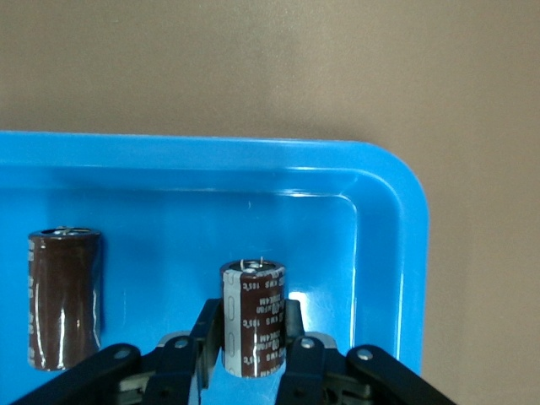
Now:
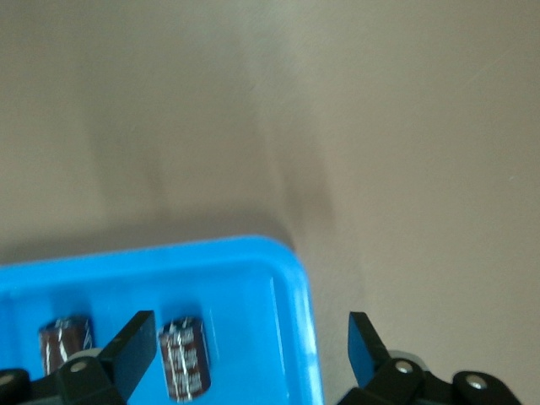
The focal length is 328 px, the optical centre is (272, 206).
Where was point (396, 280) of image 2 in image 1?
[510, 243]
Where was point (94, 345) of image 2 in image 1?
[101, 274]
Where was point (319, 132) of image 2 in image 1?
[449, 35]
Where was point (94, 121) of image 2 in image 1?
out of view
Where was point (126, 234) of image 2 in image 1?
[172, 126]
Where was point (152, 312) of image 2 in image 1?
on the gripper
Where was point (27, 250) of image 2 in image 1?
[24, 126]
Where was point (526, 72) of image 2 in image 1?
out of view
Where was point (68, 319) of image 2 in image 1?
[73, 229]
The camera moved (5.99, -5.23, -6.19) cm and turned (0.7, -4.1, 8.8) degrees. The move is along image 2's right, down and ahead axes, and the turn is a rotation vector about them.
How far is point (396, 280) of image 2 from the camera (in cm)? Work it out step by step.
Same point in image 1: (510, 243)
Lens distortion: small
Without the rotation = (510, 243) rotated by (-0.7, 4.1, -8.8) degrees = (551, 208)
Disparity in x = 551 − 396 = 155 px
Pixels from centre = 551 − 272 = 279 px
Depth = (focal length × move right − pixels from centre × move ahead) ÷ disparity = (328 × 5.99 − 279 × (-6.19)) ÷ 155 = (1964.72 − (-1727.01)) ÷ 155 = 3691.73 ÷ 155 = 23.8 cm
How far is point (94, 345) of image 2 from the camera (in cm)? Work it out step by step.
Same point in image 1: (101, 274)
Lens distortion: small
Without the rotation = (101, 274) rotated by (-0.7, 4.1, -8.8) degrees = (141, 299)
Disparity in x = 141 − 94 = 47 px
Pixels from centre = 141 − 272 = -131 px
Depth = (focal length × move right − pixels from centre × move ahead) ÷ disparity = (328 × 5.99 − (-131) × (-6.19)) ÷ 47 = (1964.72 − 810.89) ÷ 47 = 1153.83 ÷ 47 = 24.5 cm
